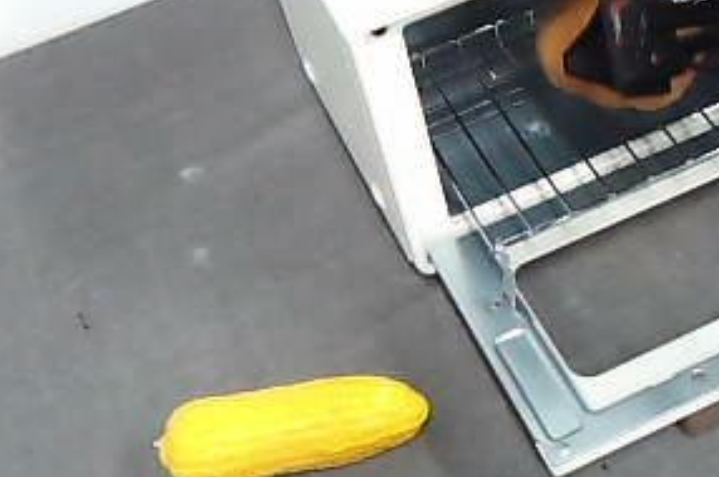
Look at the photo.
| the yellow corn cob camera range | 57 centimeters. |
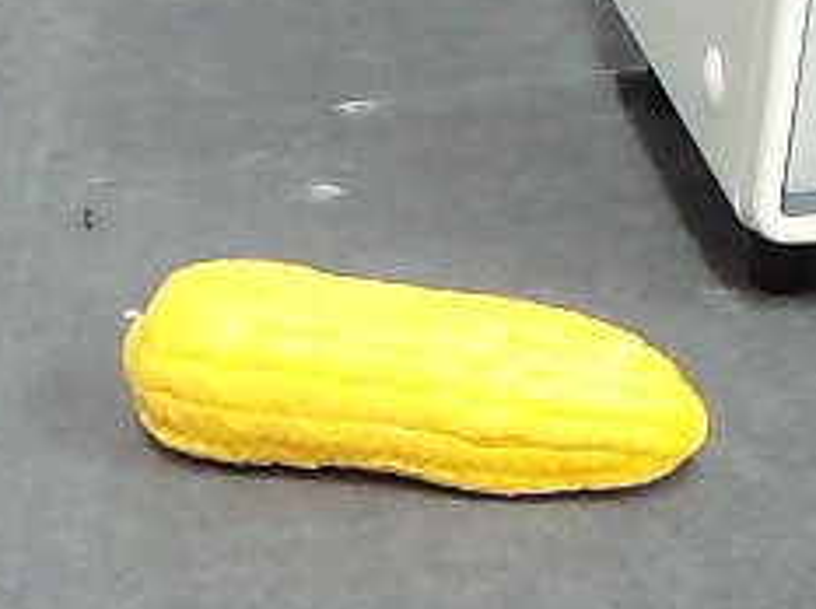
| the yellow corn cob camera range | 36 centimeters. |
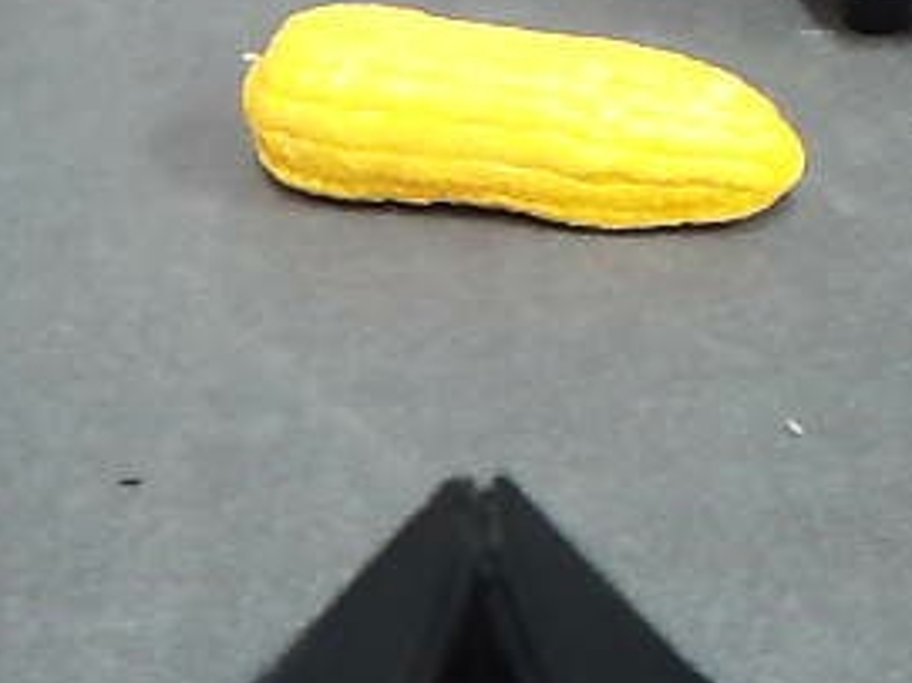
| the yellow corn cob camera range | 36 centimeters. |
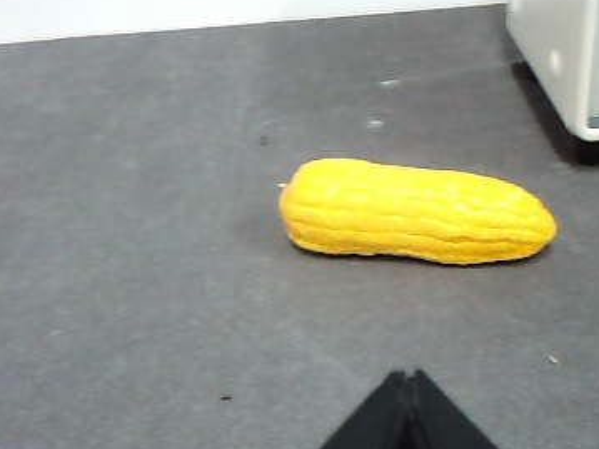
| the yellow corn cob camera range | 36 centimeters. |
